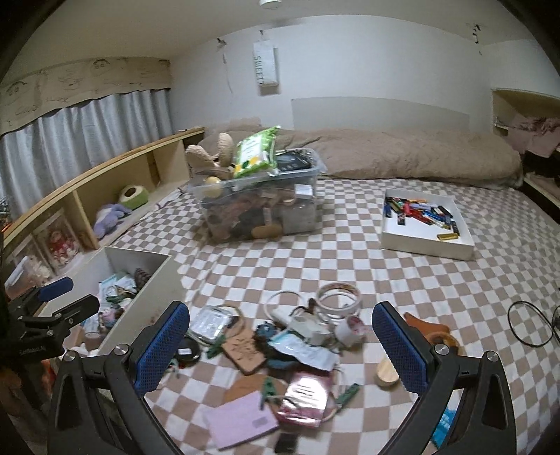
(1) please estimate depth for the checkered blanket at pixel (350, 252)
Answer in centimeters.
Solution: In camera coordinates, the checkered blanket at pixel (350, 252) has a depth of 52.0 cm.
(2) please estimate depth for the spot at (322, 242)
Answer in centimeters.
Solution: In camera coordinates, the spot at (322, 242) has a depth of 57.3 cm.
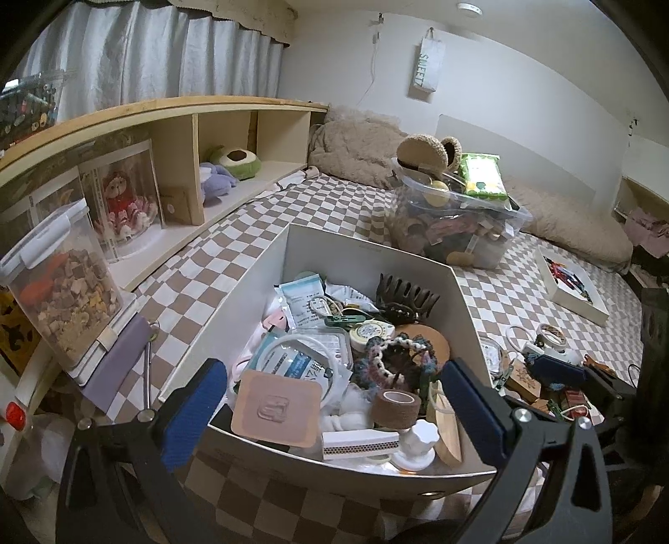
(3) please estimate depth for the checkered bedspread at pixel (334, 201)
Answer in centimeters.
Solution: In camera coordinates, the checkered bedspread at pixel (334, 201) has a depth of 78.9 cm.
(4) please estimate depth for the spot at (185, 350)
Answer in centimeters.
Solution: In camera coordinates, the spot at (185, 350) has a depth of 29.2 cm.
